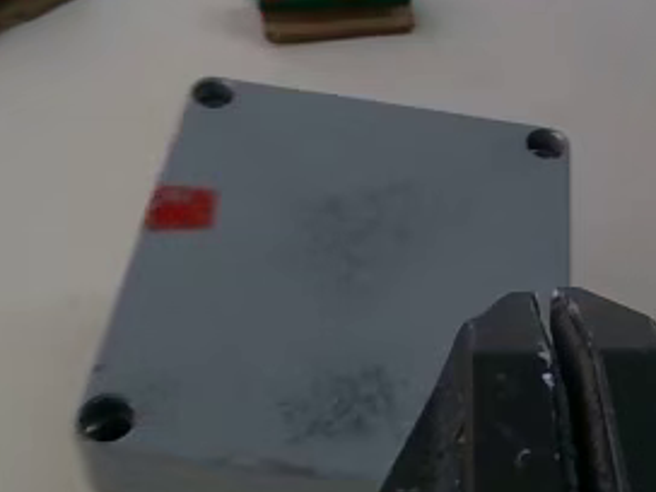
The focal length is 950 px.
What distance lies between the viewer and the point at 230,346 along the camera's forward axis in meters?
0.14

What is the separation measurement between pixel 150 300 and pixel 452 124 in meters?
0.06

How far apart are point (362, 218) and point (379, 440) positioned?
0.126 ft

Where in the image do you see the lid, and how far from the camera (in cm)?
(331, 305), 14.1 cm

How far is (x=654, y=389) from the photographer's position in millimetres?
69

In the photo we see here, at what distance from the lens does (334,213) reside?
0.15 meters

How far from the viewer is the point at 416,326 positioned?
13.9 cm

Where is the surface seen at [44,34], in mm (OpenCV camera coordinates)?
(-70, -53, 249)

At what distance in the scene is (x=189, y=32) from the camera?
0.25 metres

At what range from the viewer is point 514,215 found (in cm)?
15.3

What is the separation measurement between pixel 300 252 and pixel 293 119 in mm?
28

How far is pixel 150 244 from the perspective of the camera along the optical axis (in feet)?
0.48

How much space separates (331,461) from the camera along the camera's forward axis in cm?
12.6

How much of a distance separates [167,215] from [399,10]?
130mm

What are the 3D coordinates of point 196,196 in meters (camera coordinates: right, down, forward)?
(-0.020, -0.008, 0.152)
